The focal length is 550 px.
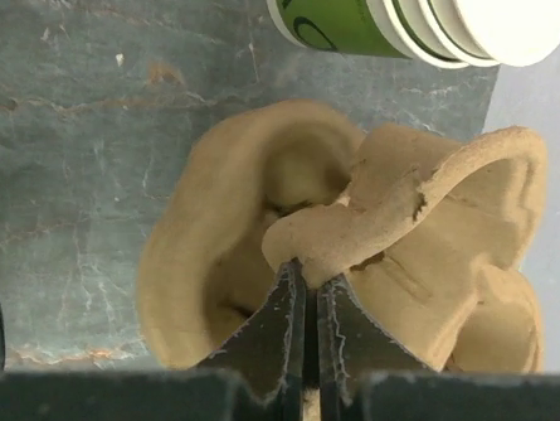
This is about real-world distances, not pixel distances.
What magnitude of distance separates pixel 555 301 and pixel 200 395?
1.390ft

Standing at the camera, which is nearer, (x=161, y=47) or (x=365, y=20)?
(x=365, y=20)

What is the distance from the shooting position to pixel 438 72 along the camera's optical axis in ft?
1.261

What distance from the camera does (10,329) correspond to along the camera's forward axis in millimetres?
267

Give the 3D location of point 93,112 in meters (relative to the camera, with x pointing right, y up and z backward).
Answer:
(-0.089, 0.047, -0.268)

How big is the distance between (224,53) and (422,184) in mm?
196

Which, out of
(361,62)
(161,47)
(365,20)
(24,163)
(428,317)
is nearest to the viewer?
(428,317)

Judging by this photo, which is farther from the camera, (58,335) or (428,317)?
(58,335)

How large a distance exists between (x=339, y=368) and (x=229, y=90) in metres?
0.245

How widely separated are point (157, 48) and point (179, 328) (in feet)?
0.530

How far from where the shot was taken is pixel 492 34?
0.646 feet

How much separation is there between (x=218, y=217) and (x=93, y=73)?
0.132 m

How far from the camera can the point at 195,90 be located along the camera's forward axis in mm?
292

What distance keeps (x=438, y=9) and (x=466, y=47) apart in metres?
0.019

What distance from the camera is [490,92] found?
0.418 meters

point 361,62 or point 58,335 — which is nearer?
point 58,335

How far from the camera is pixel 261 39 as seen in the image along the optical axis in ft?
1.007

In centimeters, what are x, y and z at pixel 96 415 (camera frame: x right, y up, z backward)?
(-1.1, -1.2, -3.3)

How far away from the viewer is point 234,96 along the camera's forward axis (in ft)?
1.001

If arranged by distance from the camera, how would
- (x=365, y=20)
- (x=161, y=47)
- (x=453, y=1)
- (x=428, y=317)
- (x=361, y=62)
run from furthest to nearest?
(x=361, y=62), (x=161, y=47), (x=365, y=20), (x=453, y=1), (x=428, y=317)

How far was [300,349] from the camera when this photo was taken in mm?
88

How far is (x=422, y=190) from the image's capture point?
0.420ft

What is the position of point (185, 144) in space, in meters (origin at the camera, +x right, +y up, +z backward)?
(-0.050, 0.035, -0.295)
